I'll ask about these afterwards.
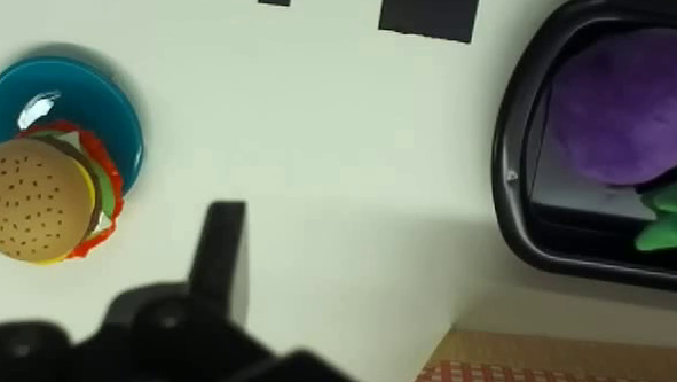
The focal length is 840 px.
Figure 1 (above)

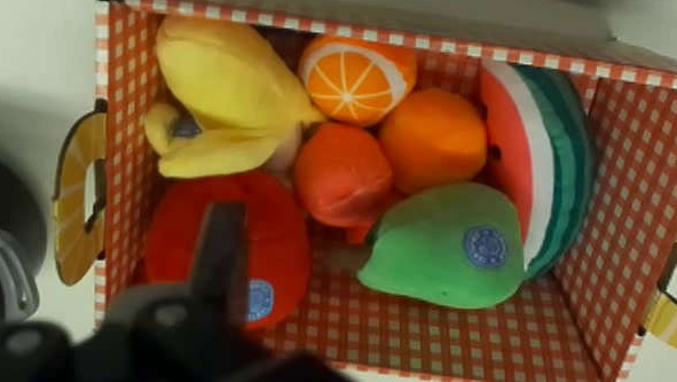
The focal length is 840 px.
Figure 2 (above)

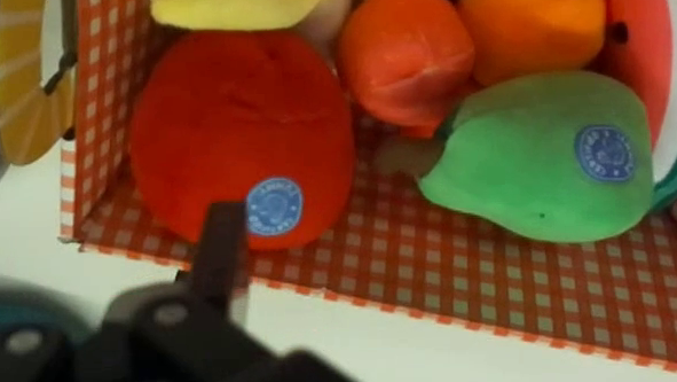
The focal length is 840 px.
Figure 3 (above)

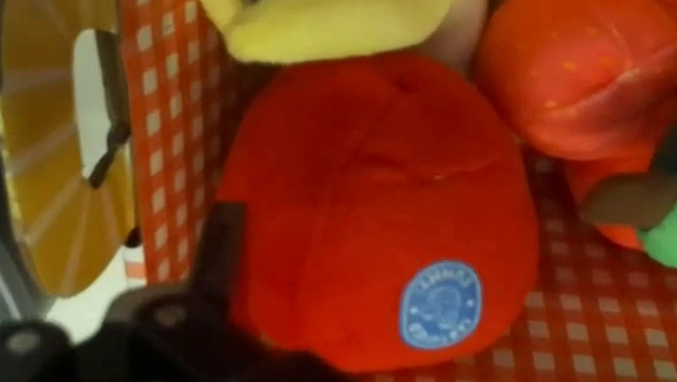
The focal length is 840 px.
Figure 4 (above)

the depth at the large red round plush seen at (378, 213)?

18.1 centimeters

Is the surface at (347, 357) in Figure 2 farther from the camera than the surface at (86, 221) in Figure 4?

Yes

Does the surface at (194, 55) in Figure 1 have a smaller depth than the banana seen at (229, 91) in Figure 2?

No

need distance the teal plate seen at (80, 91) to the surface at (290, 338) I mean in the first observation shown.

20.0 centimeters

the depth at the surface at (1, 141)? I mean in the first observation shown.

50.2 centimeters

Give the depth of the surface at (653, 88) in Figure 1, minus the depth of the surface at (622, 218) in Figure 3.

11.4 centimeters

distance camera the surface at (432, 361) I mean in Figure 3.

47.4 centimeters

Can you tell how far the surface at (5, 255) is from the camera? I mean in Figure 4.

23.8 centimeters

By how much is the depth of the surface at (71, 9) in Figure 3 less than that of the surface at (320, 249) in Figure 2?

21.6 centimeters

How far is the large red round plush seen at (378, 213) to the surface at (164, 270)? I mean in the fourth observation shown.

6.7 centimeters

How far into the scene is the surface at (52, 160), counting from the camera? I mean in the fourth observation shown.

16.1 centimeters

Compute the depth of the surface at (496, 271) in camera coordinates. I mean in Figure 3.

32.7 centimeters

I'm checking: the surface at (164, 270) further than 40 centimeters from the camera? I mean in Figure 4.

No

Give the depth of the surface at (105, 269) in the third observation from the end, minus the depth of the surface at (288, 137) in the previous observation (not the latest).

12.7 centimeters

